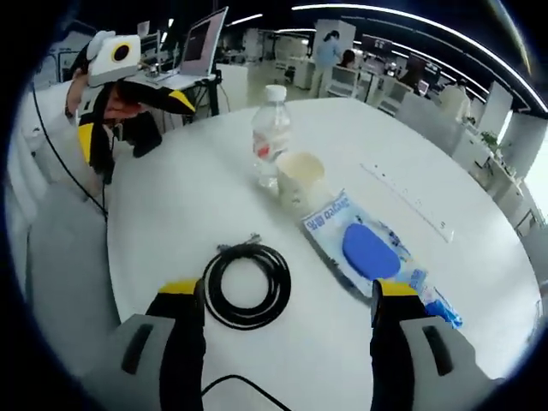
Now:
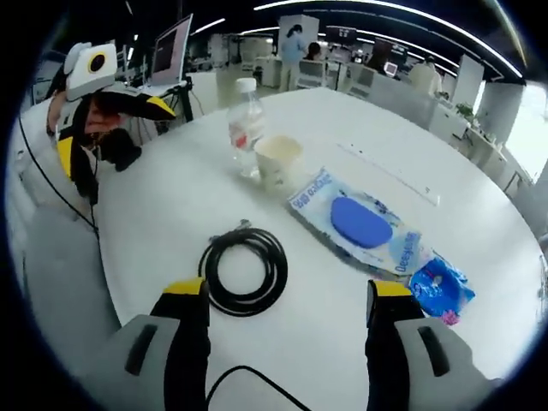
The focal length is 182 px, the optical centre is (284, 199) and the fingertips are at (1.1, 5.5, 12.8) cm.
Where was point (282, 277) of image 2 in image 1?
[285, 296]
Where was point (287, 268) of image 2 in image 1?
[290, 289]
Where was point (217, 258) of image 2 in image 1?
[222, 268]
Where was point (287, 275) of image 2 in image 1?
[289, 294]
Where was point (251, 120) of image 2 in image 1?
[276, 131]
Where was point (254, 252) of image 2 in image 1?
[260, 268]
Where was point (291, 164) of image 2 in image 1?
[311, 185]
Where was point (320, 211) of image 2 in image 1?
[333, 236]
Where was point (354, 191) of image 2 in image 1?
[370, 218]
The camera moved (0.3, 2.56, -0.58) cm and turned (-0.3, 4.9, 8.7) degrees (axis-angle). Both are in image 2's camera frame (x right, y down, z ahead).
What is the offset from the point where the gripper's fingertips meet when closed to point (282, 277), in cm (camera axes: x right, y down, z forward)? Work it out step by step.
In image 1: (285, 296)
Lens distortion: too large to triangulate
Depth ≈ 19.8 cm
Right of the camera ≈ -0.2 cm
Down from the camera ≈ 9.1 cm
Offset = (right, down, depth) - fingertips = (-0.2, 9.1, 19.8) - (1.1, 5.5, 12.8) = (-1.3, 3.6, 7.0) cm
Between the fingers? no
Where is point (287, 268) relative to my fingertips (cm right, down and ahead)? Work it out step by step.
In image 1: (290, 289)
Lens distortion: too large to triangulate
Depth ≈ 20.9 cm
Right of the camera ≈ 0.4 cm
Down from the camera ≈ 8.3 cm
Offset = (right, down, depth) - fingertips = (0.4, 8.3, 20.9) - (1.1, 5.5, 12.8) = (-0.7, 2.8, 8.1) cm
Between the fingers? no
